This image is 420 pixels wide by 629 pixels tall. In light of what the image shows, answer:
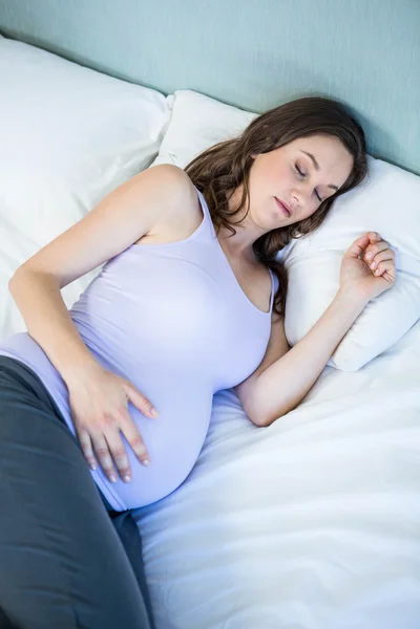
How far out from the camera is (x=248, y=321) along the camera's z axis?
49.5 inches

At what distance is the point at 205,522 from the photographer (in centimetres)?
107

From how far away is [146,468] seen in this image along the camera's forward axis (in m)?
1.09

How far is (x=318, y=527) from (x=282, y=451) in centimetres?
16

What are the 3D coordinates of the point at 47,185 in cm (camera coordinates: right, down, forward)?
(-37, -30, 150)

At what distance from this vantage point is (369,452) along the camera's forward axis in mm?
1116

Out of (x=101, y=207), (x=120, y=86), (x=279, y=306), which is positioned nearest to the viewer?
(x=101, y=207)

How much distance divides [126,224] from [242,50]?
610 mm

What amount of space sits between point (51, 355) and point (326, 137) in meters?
0.67

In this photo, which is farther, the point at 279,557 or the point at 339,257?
the point at 339,257

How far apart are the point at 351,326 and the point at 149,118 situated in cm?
77

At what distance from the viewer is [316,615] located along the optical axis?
3.04 ft

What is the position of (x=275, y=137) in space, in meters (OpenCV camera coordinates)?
(0.13, -0.35, 1.32)

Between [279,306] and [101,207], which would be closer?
[101,207]

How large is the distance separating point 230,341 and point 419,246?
0.43 m

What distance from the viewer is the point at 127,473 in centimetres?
106

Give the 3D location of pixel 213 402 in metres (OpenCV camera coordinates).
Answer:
(0.01, 0.17, 1.31)

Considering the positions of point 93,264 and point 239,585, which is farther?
point 93,264

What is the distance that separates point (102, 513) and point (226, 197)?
0.71 m

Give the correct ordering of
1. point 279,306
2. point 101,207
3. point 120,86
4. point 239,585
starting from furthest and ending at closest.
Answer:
point 120,86, point 279,306, point 101,207, point 239,585

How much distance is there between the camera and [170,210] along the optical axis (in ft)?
3.91

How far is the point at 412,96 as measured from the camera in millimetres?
1324

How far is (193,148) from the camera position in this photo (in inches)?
60.4
